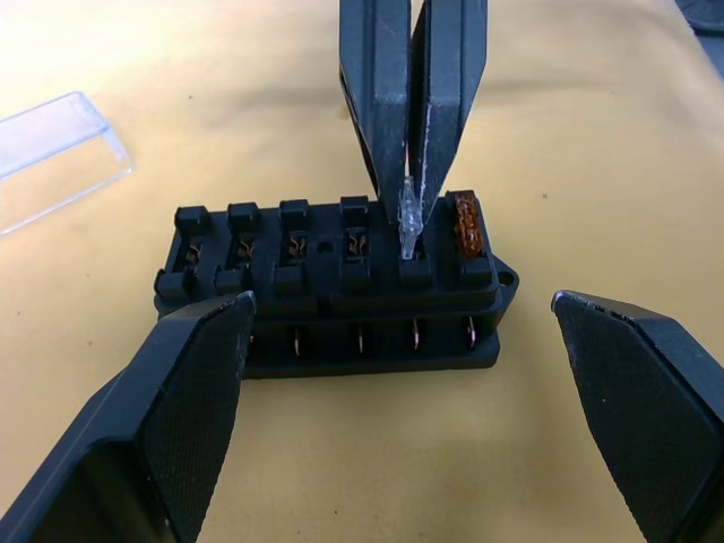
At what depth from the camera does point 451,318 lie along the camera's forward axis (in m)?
0.117

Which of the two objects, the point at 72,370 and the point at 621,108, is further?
the point at 621,108

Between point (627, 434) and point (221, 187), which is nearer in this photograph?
point (627, 434)

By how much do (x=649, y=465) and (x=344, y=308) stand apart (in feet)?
0.224

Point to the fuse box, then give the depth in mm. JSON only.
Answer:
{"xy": [334, 290], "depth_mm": 112}

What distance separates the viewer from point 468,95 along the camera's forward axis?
0.316 ft

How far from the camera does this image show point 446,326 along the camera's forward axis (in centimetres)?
12.1

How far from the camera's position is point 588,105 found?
190 millimetres

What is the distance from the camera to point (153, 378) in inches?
2.49

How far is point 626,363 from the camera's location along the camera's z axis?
0.075 meters

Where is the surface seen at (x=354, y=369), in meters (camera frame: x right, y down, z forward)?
(-0.002, 0.027, 0.123)

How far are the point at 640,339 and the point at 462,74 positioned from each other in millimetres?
63

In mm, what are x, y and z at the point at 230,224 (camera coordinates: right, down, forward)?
(-37, -13, 126)

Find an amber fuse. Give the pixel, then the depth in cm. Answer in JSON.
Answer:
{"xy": [466, 224], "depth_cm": 11.1}

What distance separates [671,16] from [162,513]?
0.990ft

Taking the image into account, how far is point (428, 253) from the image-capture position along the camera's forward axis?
111mm

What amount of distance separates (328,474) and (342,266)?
5.3cm

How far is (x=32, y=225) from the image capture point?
16.9cm

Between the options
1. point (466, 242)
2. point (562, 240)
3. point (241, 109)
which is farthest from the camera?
point (241, 109)
